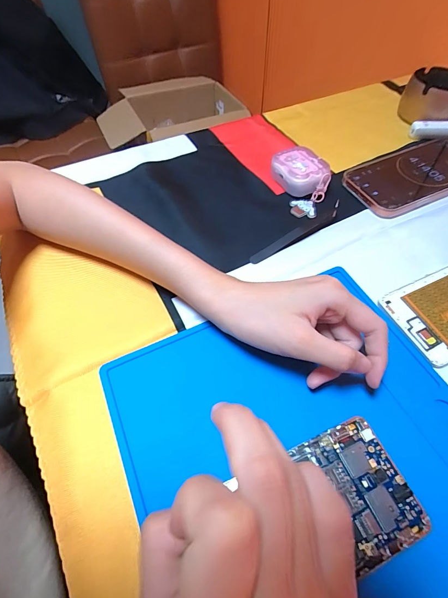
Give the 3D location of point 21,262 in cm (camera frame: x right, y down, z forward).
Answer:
(-19.5, -3.5, 30.7)

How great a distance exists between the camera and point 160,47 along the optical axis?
3.314 ft

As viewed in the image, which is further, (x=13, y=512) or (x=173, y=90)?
(x=173, y=90)

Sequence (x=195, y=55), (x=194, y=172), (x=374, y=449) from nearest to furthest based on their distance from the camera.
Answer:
(x=374, y=449)
(x=194, y=172)
(x=195, y=55)

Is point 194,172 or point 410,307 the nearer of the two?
point 410,307

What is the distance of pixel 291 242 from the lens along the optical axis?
308 millimetres

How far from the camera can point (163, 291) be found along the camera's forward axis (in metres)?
0.278

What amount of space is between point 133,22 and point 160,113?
24.2 cm

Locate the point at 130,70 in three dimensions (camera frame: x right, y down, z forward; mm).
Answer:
(-305, -745, 1018)

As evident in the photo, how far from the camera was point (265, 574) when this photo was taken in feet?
0.283

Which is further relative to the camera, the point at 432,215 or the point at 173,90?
the point at 173,90

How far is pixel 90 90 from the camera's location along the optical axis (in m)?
1.093

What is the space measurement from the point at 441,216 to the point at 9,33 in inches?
47.18

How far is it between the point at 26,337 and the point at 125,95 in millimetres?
902

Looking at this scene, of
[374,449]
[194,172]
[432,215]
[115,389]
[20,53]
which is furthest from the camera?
[20,53]

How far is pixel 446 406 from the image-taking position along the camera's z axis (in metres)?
0.218

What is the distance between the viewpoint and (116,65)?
101.4 cm

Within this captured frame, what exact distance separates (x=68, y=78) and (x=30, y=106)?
0.157m

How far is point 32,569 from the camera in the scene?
25.5 centimetres

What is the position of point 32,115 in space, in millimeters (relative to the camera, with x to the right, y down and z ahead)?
(-641, -619, 1064)

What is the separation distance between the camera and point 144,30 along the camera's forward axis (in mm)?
966

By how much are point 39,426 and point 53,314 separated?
3.75 inches

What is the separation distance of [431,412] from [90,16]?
1.275 metres
